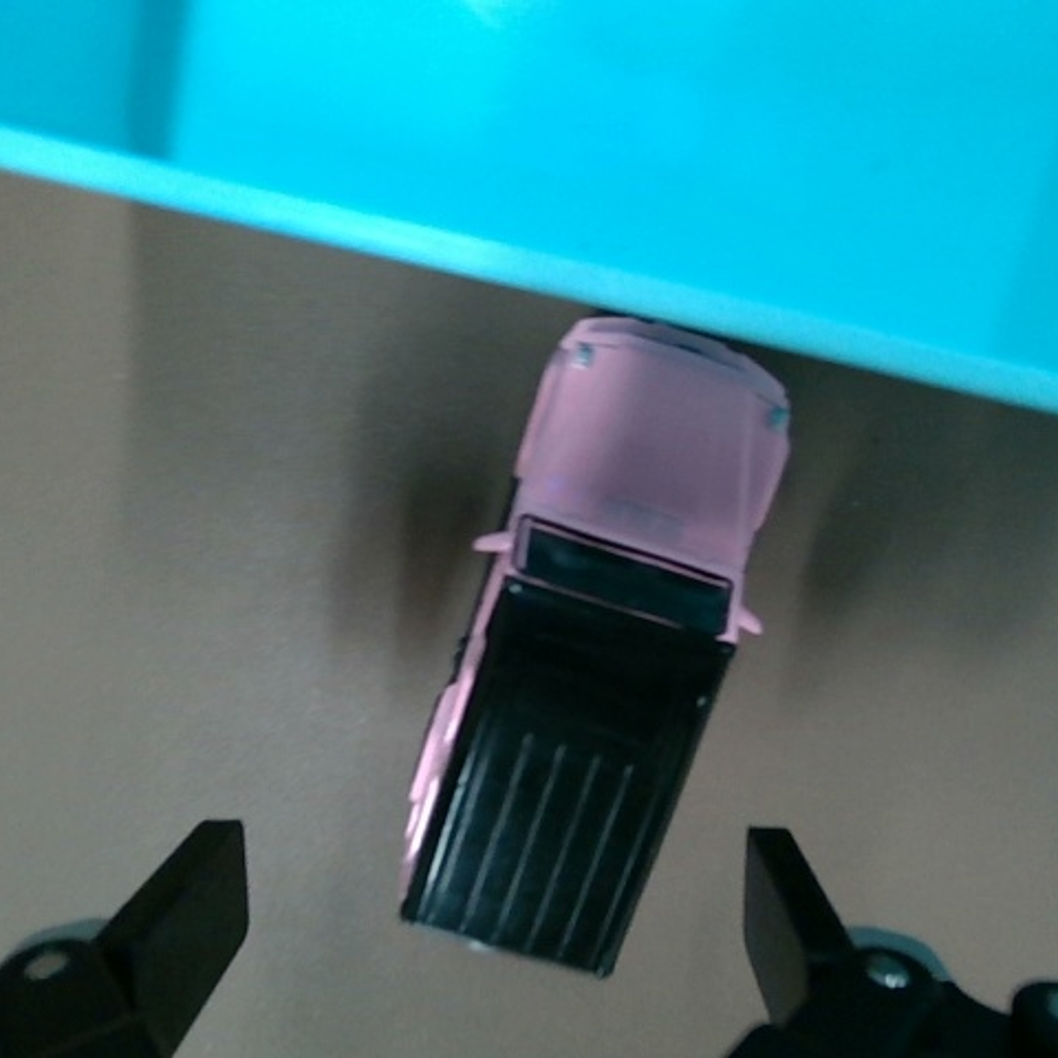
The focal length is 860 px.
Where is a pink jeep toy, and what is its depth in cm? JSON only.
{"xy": [609, 622], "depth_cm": 14.2}
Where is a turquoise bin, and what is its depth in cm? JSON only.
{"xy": [997, 199], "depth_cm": 18.3}
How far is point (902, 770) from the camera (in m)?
0.209
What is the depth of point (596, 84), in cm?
17.8
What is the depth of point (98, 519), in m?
0.196
